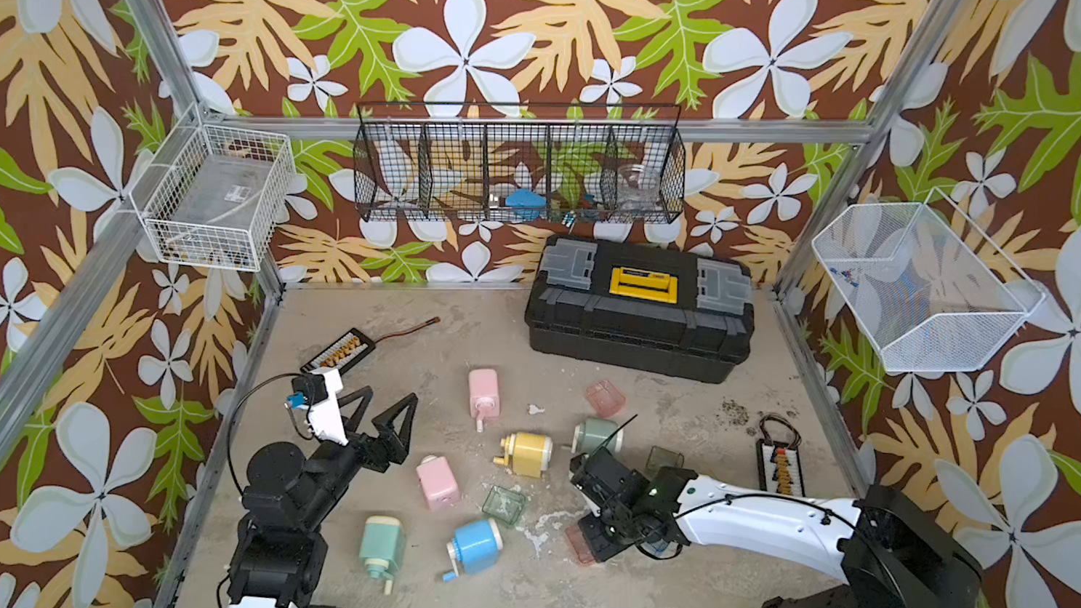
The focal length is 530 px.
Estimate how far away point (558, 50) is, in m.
0.86
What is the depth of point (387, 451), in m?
0.65
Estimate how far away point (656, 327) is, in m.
0.95
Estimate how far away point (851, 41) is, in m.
0.85
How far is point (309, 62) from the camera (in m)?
0.87
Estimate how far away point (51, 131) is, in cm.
63.8
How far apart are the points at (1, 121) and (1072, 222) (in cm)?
121.5
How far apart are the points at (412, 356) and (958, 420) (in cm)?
92.2
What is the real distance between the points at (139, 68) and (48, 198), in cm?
29.7
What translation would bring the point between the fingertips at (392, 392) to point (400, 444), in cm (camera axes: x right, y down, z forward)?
2.2, 5.7, -6.6
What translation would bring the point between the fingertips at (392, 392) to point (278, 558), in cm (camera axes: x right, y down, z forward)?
-8.4, 15.5, -16.7
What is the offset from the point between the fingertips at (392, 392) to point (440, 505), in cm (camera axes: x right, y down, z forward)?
4.7, 19.8, 14.3
